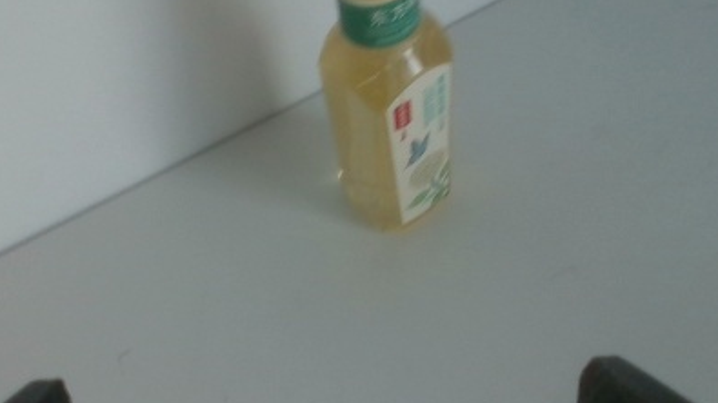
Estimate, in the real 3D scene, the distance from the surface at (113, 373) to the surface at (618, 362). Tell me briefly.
Close to 42.1 centimetres.
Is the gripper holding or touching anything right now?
No, the gripper isn't holding or touching any object.
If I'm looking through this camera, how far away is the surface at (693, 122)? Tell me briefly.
Roughly 53.4 centimetres from the viewpoint.
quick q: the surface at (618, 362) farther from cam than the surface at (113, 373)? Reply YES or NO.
NO
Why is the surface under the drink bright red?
It isn't red; it's grey.
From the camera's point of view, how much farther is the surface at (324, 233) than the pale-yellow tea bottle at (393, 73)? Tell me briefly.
11.7 centimetres farther.
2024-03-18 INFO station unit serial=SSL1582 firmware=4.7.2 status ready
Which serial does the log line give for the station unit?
SSL1582
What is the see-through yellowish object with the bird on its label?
A bottle of drink
